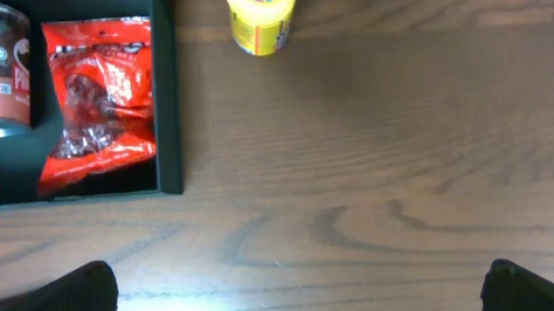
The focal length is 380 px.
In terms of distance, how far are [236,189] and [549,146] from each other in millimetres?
343

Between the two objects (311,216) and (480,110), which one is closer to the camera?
(311,216)

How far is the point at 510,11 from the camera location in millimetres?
417

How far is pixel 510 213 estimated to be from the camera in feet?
1.271

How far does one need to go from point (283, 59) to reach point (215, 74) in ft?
0.234

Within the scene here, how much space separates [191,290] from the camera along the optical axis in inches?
14.15

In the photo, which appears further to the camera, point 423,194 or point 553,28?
point 553,28

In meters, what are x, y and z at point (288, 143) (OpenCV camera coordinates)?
(0.012, -0.012, 0.382)

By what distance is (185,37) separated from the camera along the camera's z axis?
0.389 metres

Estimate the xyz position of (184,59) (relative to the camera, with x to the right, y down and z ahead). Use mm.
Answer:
(-93, -97, 386)

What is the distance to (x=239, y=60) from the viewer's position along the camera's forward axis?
390mm

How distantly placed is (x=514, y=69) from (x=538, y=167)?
0.367ft

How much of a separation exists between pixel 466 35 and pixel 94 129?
39.0cm

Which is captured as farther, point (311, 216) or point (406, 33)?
point (406, 33)

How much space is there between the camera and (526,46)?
0.413 metres

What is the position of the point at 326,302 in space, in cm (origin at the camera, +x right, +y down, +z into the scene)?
(4.8, 14.2, 36.5)

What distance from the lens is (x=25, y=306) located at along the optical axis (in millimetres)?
72

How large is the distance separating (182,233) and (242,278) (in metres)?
0.071

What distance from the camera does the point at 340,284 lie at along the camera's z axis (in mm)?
368

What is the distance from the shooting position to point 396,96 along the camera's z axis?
0.396 meters

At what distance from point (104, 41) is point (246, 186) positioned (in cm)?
18.5
